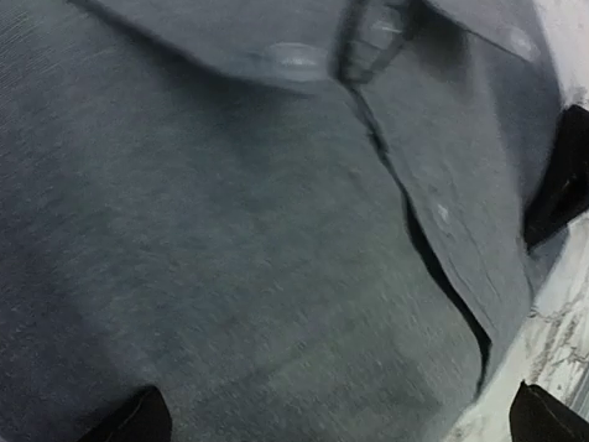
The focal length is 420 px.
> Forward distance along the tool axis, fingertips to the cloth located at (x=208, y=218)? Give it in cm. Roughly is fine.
In the gripper's forward direction, the gap from the tips to the cloth located at (x=208, y=218) measures 3 centimeters.
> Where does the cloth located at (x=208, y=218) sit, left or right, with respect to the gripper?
The side of the gripper that the cloth located at (x=208, y=218) is on is the left.
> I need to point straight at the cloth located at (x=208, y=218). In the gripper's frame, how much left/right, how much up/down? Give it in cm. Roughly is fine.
The sideways and vertical offset from the gripper's axis to the cloth located at (x=208, y=218) is 3 centimeters to the left and 4 centimeters up.
